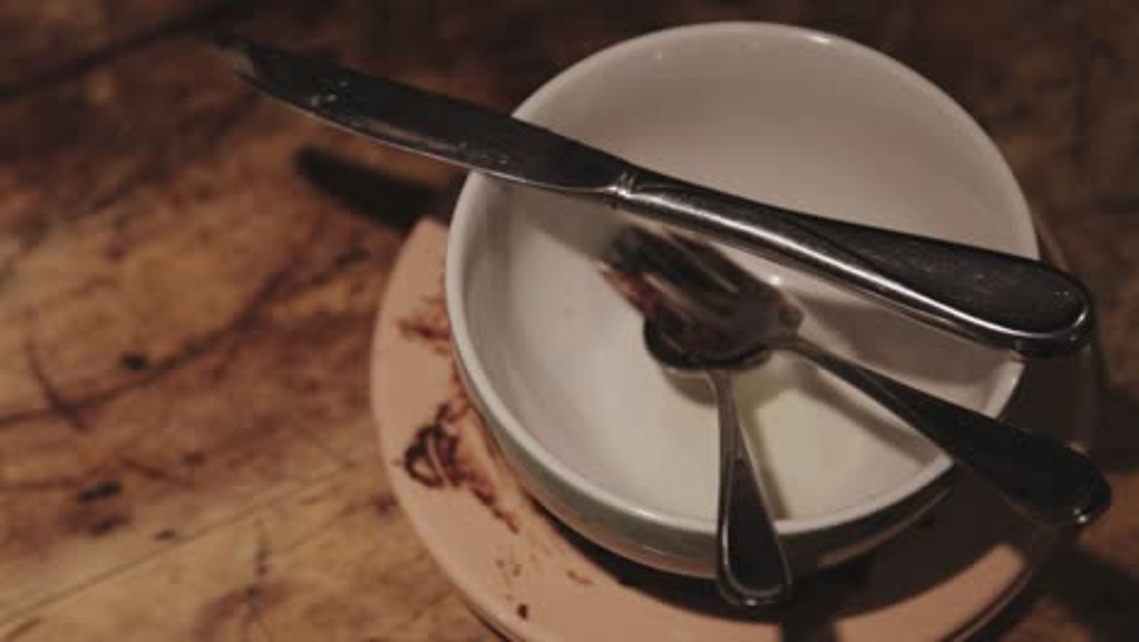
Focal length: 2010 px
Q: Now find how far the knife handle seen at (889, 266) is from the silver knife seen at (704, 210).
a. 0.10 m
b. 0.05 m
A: b
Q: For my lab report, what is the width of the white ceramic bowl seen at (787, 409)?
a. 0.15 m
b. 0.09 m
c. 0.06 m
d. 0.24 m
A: a
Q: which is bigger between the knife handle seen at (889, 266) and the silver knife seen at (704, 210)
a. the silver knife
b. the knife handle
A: a
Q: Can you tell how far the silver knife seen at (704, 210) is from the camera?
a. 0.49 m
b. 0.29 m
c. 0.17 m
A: a
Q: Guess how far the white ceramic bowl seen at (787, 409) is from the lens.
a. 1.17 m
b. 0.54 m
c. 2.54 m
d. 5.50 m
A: b
